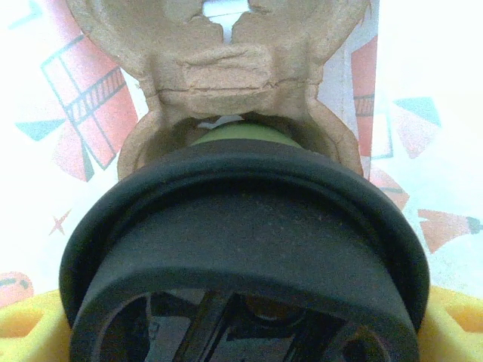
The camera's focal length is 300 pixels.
Q1. If someone viewed this photo upside down, would the takeout coffee at (241, 241) look higher than the brown pulp cup carrier at (241, 68) to them?
A1. yes

Q2. Suppose a depth sensor's output is colored so far things are bright and near things are dark. Which of the brown pulp cup carrier at (241, 68) or the takeout coffee at (241, 241) shows up darker?
A2. the takeout coffee

Q3. If the camera may only move in a straight line, which of the takeout coffee at (241, 241) or the brown pulp cup carrier at (241, 68) is the longer trip to bump?
A3. the brown pulp cup carrier

